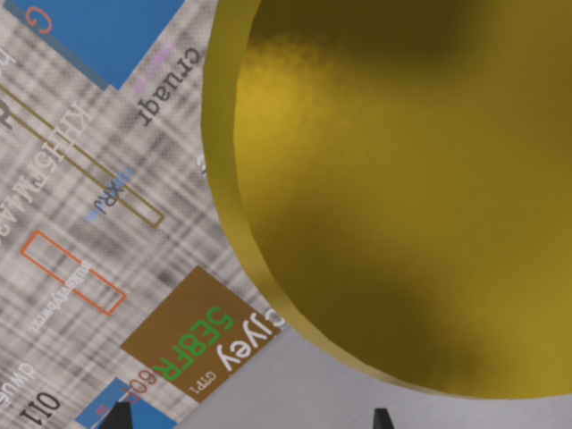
closest between the can at (x=450, y=184) and pixel (x=376, y=405) = can at (x=450, y=184)
pixel (x=210, y=222) distance to camera (mm) = 180
depth at pixel (x=119, y=234) (mm) = 185
viewer distance to pixel (x=372, y=391) (mm) = 210
distance pixel (x=19, y=142) to the can at (x=450, y=184) (mm) = 175
further back: pixel (x=151, y=357) or pixel (x=19, y=142) = pixel (x=151, y=357)
